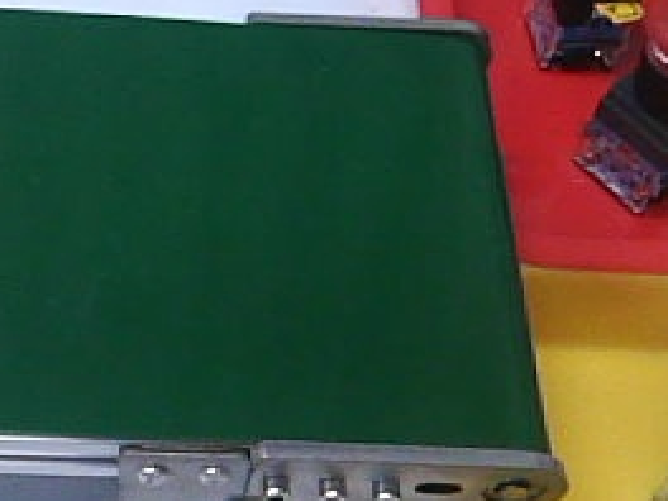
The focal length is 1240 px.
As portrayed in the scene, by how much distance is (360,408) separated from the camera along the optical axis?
320 mm

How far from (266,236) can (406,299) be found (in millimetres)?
42

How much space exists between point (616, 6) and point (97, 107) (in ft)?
0.680

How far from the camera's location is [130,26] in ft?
1.266

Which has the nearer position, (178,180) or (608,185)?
(178,180)

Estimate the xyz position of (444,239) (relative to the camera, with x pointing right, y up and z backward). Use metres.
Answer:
(0.031, 0.003, -0.356)

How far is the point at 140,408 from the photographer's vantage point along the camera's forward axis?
0.311 meters

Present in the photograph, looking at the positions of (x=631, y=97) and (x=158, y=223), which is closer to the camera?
(x=158, y=223)

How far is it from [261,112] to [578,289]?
0.119m

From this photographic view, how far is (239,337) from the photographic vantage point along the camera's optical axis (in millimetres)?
327

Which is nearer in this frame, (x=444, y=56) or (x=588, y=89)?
(x=444, y=56)

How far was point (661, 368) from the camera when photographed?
1.389 ft

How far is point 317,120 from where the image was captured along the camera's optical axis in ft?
1.229

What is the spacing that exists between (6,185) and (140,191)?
38mm

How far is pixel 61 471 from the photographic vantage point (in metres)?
0.309

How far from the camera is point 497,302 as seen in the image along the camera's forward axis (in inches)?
13.60

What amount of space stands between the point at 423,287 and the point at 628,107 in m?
0.132

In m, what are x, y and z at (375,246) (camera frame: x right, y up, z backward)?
(0.012, 0.001, -0.351)

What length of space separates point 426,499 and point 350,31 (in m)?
0.153

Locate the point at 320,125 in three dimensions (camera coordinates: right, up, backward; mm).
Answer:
(-4, 37, -374)

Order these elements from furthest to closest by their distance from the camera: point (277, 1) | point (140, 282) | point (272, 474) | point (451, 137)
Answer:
point (277, 1), point (451, 137), point (140, 282), point (272, 474)

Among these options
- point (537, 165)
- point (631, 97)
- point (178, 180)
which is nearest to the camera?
point (178, 180)

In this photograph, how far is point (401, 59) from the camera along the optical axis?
1.291 ft
